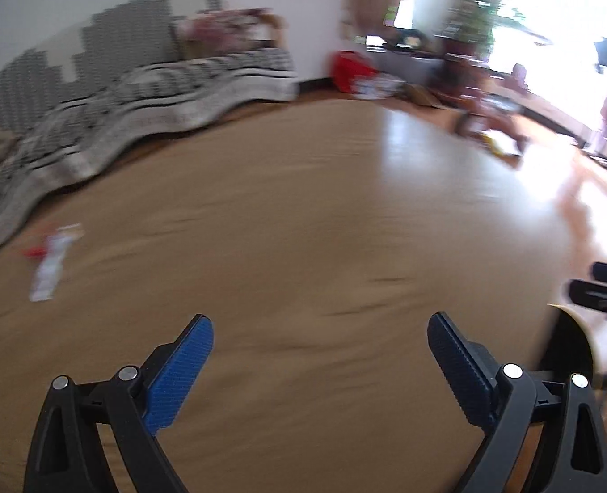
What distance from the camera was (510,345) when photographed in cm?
16.2

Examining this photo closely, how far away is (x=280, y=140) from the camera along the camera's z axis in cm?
38.7

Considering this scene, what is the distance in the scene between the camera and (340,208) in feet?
0.905

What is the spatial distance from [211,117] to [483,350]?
0.994 m

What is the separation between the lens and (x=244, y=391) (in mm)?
158

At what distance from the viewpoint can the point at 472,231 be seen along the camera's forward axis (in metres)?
0.248

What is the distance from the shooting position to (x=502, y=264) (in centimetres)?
21.7

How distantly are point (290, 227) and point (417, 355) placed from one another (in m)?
0.159

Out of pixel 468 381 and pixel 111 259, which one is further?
pixel 111 259

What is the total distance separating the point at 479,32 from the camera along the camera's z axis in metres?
1.335

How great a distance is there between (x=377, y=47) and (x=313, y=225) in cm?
259.1

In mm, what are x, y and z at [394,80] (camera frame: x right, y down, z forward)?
(756, -1404, 1926)

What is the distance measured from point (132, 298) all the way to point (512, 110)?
1839 mm

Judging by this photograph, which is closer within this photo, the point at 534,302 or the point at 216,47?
the point at 534,302

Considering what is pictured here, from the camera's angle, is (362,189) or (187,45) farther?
(187,45)

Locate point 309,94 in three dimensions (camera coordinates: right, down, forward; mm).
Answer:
(34, -1145, 1849)

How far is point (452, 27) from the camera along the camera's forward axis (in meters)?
1.420
